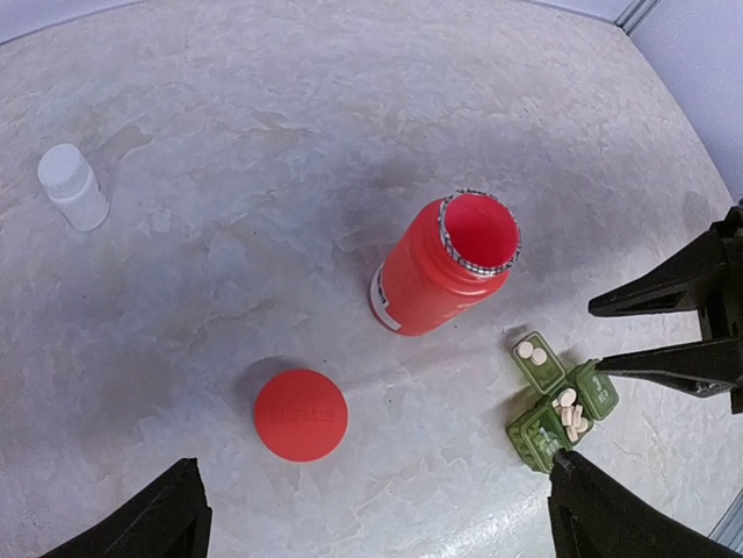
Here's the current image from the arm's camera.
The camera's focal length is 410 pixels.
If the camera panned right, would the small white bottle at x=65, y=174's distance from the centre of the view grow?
yes

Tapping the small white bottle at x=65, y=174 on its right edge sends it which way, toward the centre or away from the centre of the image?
away from the centre

